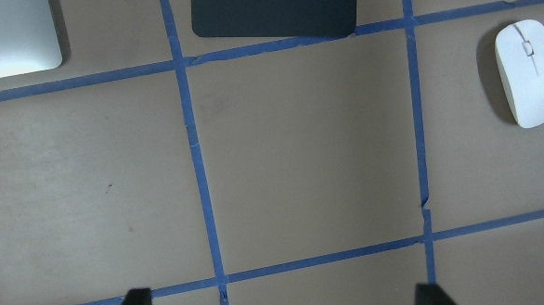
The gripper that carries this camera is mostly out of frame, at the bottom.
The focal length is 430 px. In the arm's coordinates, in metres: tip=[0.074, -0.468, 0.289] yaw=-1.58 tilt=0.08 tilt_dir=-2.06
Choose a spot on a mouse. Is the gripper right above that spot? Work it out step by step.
Mouse: pixel (520, 42)
Spot straight below the gripper: (242, 159)
Error right in the picture ≈ 0.284 m
Error up in the picture ≈ 0.119 m
Picture right, in the arm's axes = (cos(yaw), sin(yaw)) = (cos(-1.58), sin(-1.58)) = (-0.009, -1.000)
Picture up, in the arm's axes = (-sin(yaw), cos(yaw)) = (1.000, -0.009)
Move = error right × picture right + error up × picture up = 0.284 × (-0.009, -1.000) + 0.119 × (1.000, -0.009) = (0.116, -0.285) m
New position = tip + move = (0.074, -0.468) + (0.116, -0.285) = (0.190, -0.753) m
Length of the move = √(0.116² + (-0.285)²) = 0.308 m
Lined up (within 0.02 m)? 0.308 ≥ 0.02, so no
